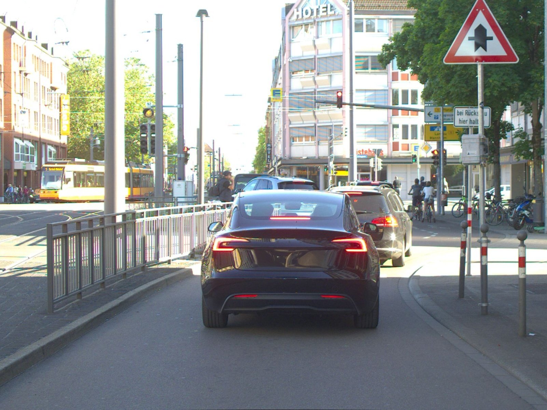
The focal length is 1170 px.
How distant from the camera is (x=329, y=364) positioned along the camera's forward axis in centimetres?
1009

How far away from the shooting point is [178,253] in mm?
19470

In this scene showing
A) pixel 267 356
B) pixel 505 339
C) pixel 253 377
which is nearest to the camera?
pixel 253 377

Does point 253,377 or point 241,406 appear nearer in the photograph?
point 241,406

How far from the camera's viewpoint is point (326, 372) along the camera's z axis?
31.7 ft

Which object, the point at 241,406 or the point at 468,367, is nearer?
the point at 241,406

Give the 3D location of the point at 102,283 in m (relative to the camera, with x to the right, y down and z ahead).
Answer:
(-2.12, 0.97, 14.49)

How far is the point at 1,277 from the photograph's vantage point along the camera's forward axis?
17.9m

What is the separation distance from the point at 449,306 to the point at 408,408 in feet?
20.5

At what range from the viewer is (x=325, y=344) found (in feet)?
36.7

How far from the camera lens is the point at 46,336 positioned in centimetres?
1072

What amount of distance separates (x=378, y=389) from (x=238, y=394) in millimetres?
1057

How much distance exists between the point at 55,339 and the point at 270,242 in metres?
2.24

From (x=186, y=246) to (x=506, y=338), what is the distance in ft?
31.2

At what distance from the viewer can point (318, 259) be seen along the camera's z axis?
11.3 metres

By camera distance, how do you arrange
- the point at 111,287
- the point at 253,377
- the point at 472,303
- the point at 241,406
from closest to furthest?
the point at 241,406 → the point at 253,377 → the point at 472,303 → the point at 111,287

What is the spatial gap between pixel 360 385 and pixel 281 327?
3.17 m

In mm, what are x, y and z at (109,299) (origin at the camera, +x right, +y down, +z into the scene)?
(-1981, 1129, 14127)

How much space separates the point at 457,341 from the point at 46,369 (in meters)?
4.06

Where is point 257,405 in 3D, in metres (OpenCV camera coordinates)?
(-0.11, 1.37, 8.10)

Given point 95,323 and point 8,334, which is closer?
point 8,334

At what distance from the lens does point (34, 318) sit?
12.3 m

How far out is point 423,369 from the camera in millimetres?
9643
